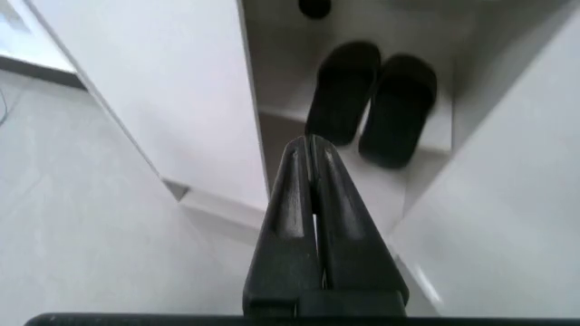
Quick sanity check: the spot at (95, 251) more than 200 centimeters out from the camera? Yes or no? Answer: no
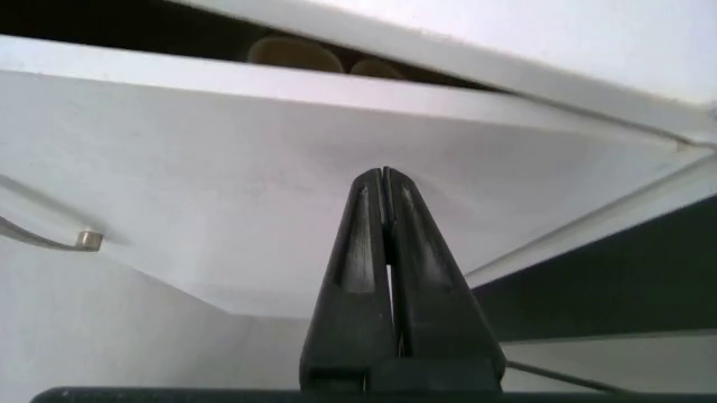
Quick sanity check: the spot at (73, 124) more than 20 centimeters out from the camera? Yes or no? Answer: no
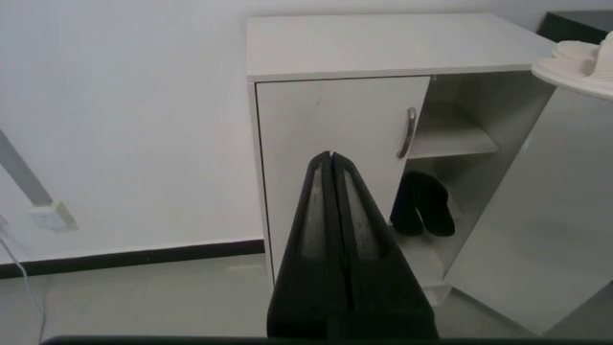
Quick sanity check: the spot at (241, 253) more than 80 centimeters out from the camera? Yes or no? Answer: yes
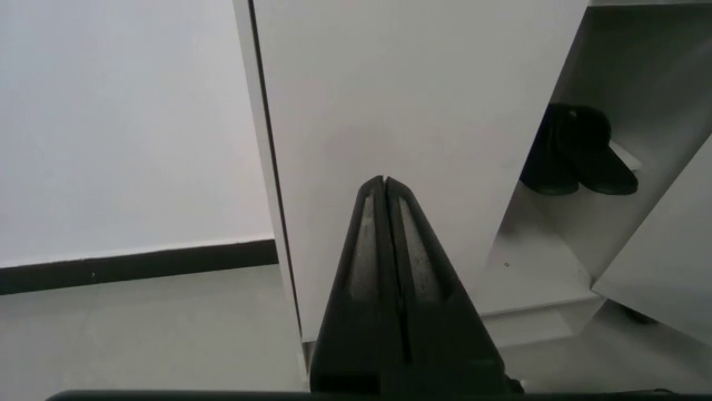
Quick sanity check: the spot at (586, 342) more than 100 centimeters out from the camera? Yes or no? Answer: no
